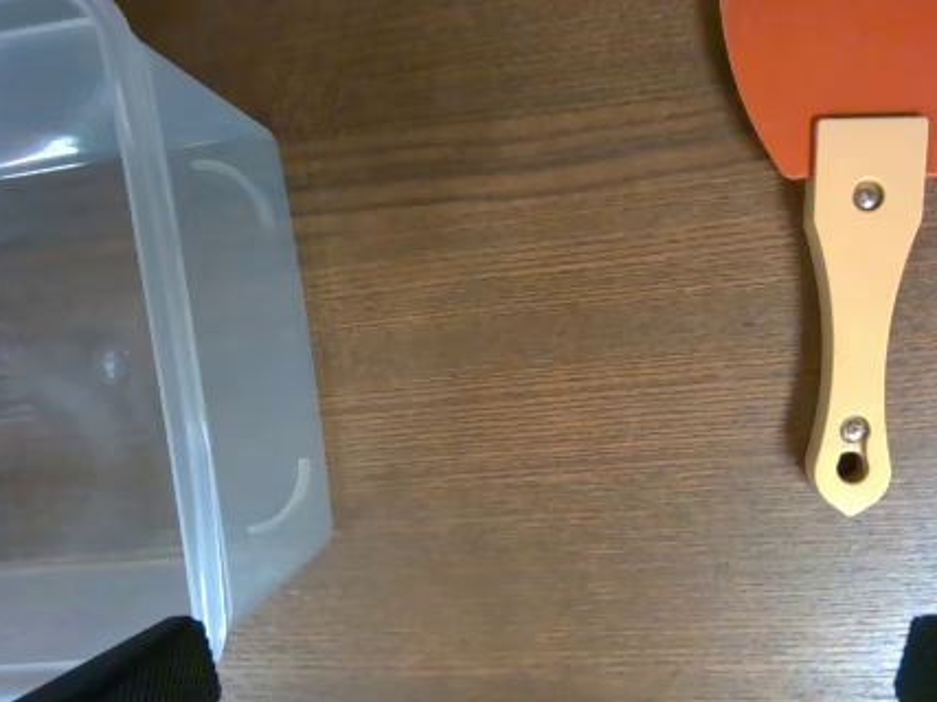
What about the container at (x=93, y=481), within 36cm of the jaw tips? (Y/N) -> Y.
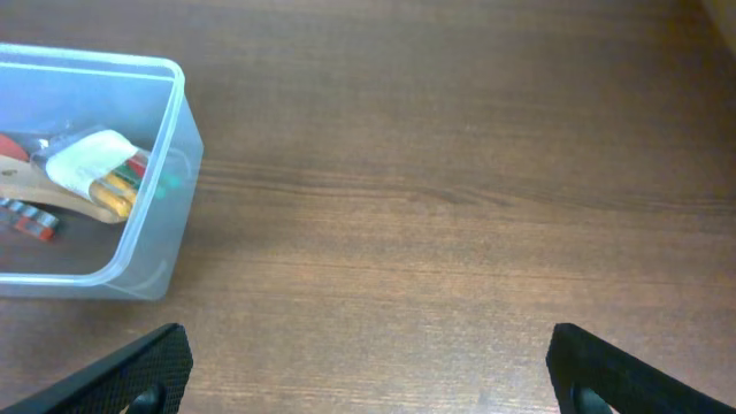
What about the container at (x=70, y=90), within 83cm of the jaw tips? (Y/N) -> Y.
